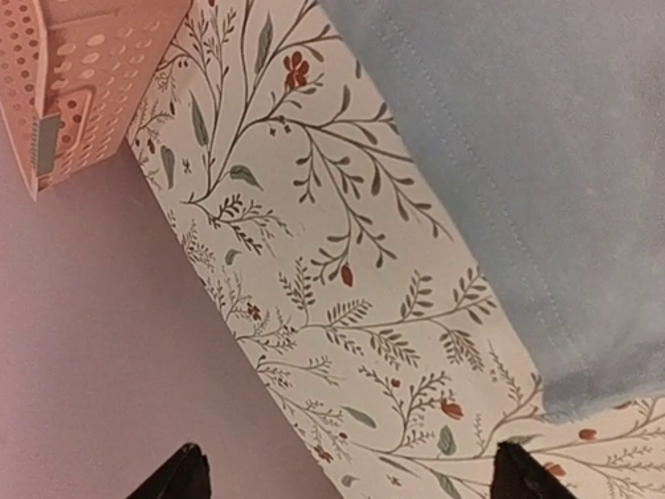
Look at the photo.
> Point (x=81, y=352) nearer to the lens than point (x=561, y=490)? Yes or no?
no
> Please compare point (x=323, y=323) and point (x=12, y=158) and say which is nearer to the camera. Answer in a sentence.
I'd say point (x=323, y=323).
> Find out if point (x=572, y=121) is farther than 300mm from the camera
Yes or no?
no
